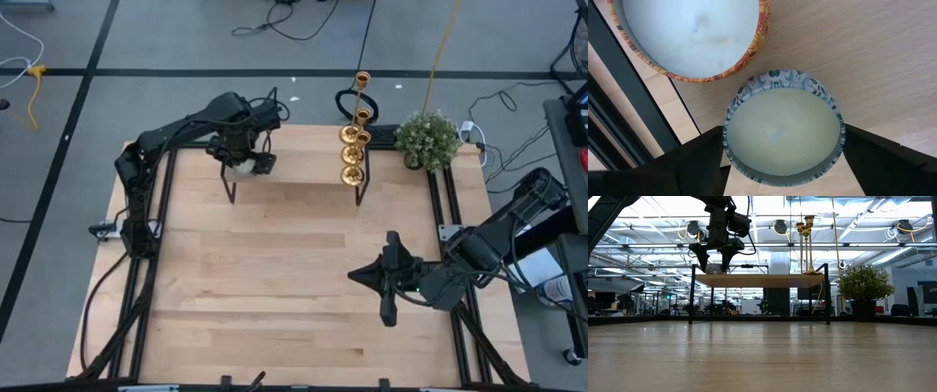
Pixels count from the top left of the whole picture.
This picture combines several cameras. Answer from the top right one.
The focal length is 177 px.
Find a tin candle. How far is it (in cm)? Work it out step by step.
Position in the image: (783, 130)
Opposite edges: (723, 127), (845, 127)
Apparent size = 845 − 723 = 122 px
True size ≈ 6.3 cm
Depth = focal length × true size ÷ apparent size = 177 × 6.3 ÷ 122 = 9.1 cm
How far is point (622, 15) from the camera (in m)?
0.06
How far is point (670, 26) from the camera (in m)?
0.06
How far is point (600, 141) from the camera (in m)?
0.30
